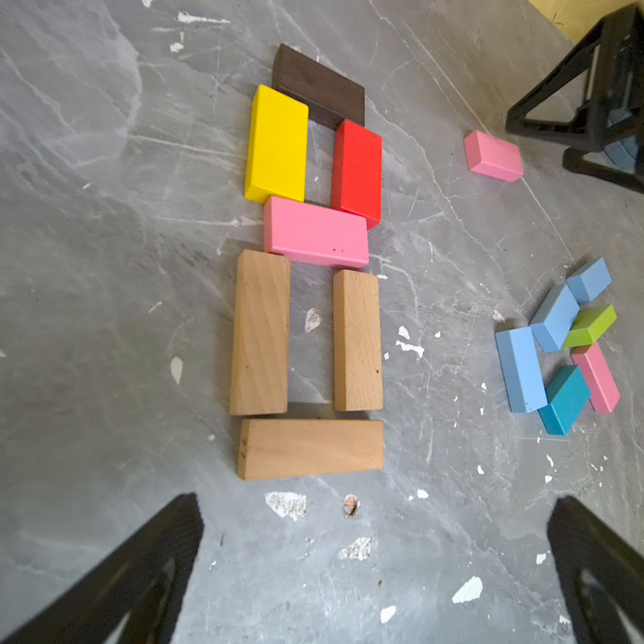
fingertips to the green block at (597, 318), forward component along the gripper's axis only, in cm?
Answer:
22.6 centimeters
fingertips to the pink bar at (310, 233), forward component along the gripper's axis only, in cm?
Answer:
13.3 centimeters
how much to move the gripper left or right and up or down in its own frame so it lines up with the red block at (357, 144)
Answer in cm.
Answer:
left by 0.8 centimeters, then up by 7.3 centimeters
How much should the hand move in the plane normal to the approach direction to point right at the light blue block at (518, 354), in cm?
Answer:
right by 11.5 centimeters, then down by 6.6 centimeters
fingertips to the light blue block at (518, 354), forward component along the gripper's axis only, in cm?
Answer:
17.1 centimeters
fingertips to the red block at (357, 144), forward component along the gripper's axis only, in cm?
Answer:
18.8 centimeters
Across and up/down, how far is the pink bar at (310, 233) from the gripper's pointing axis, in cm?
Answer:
left by 3.2 centimeters, then up by 3.4 centimeters
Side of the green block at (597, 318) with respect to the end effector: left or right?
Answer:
right
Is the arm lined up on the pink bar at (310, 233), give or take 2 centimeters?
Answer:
no
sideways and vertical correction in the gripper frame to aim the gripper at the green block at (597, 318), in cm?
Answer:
right by 20.7 centimeters, then down by 6.6 centimeters
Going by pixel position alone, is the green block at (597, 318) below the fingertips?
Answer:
no
